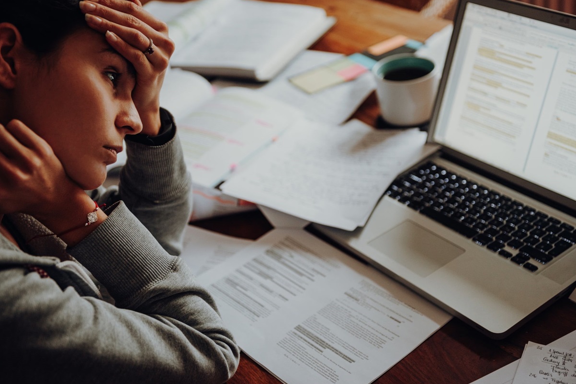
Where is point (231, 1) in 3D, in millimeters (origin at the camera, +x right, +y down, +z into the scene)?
(-174, -582, 1524)

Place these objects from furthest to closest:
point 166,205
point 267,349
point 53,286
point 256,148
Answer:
1. point 256,148
2. point 166,205
3. point 267,349
4. point 53,286

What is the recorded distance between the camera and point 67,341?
473mm

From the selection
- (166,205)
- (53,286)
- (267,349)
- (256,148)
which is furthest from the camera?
(256,148)

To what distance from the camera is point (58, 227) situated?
58 cm

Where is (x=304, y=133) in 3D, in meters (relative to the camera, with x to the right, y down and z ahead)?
(0.04, -0.12, 1.06)

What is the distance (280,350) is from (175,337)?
0.15 m

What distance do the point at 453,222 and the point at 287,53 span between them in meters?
0.70

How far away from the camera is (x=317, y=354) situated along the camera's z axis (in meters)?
0.65

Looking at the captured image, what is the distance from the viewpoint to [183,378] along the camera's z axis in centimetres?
56

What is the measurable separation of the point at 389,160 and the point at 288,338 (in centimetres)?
41

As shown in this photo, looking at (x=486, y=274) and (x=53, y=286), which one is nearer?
(x=53, y=286)

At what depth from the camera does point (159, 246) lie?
0.64 m

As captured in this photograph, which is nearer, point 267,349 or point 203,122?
point 267,349

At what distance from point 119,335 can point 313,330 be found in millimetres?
270

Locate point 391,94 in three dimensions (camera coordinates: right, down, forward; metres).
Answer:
(0.21, -0.20, 1.01)

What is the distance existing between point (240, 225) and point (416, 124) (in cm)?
44

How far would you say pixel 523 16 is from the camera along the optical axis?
2.49ft

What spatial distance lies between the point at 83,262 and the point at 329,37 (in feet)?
3.47

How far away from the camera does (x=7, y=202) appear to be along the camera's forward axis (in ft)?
1.69

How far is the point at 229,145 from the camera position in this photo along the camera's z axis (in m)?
1.02

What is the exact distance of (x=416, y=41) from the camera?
1317mm

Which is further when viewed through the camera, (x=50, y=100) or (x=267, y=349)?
(x=267, y=349)
